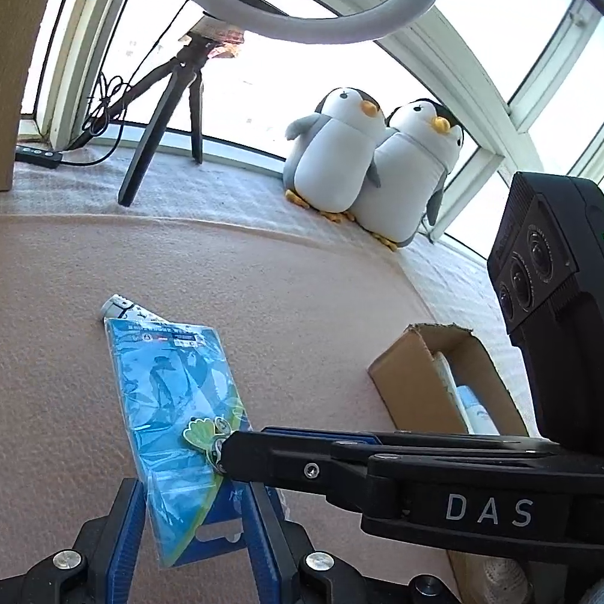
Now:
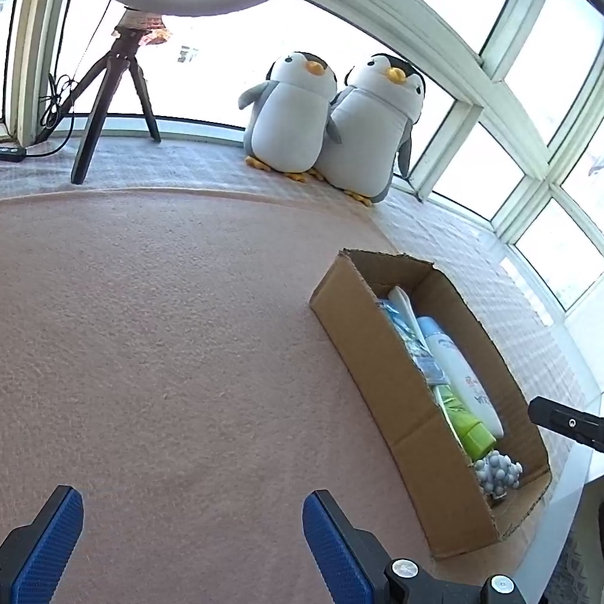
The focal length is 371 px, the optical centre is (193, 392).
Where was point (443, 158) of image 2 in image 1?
[459, 202]
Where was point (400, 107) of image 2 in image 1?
[439, 157]
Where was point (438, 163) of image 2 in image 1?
[454, 207]
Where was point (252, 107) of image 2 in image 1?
[298, 139]
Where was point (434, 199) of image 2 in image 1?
[445, 241]
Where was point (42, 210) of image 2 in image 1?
[92, 235]
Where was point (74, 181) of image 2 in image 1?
[122, 202]
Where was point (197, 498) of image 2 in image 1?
hidden
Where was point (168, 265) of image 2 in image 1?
[241, 323]
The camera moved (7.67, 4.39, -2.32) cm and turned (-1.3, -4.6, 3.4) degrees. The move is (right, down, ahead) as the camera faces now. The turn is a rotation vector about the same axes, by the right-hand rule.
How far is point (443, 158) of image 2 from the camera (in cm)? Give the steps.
In image 1: (459, 202)
Lens distortion: too large to triangulate
Depth ≈ 62.1 cm
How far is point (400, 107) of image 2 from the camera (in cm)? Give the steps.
In image 1: (439, 157)
Lens distortion: too large to triangulate
Depth ≈ 39.3 cm
